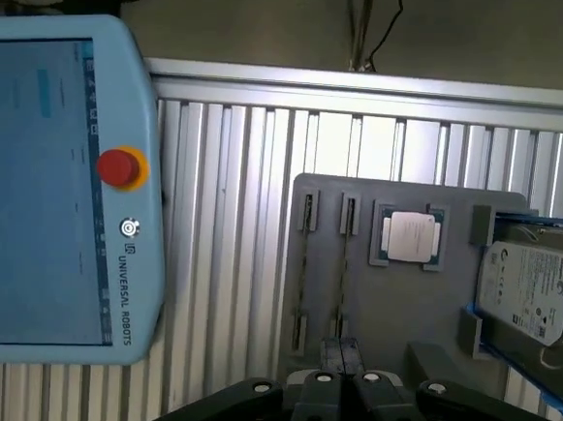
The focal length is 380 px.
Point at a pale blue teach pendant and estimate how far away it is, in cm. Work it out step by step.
Position in the image: (131, 121)
Edges: (82, 15), (82, 363)
Size in pixels = 363 − 15 = 348 px
Actual size ≈ 29.5 cm
Distance from the camera = focal length × actual size ÷ size in pixels = 380 × 29.5 ÷ 348 = 32.2 cm
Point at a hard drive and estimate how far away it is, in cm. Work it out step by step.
Position in the image: (538, 295)
Edges: (546, 389), (550, 224)
Size in pixels = √((550 − 546)² + (389 − 224)²) = 165 px
Actual size ≈ 10.3 cm
Distance from the camera = focal length × actual size ÷ size in pixels = 380 × 10.3 ÷ 165 = 23.7 cm
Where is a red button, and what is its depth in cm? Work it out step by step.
Position in the image: (119, 167)
Edges: (97, 168), (139, 168)
Size in pixels = 139 − 97 = 42 px
Actual size ≈ 3.1 cm
Distance from the camera = focal length × actual size ÷ size in pixels = 380 × 3.1 ÷ 42 = 28.0 cm
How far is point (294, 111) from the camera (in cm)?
35.1
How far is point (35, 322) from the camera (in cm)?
33.8
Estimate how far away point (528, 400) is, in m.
0.356
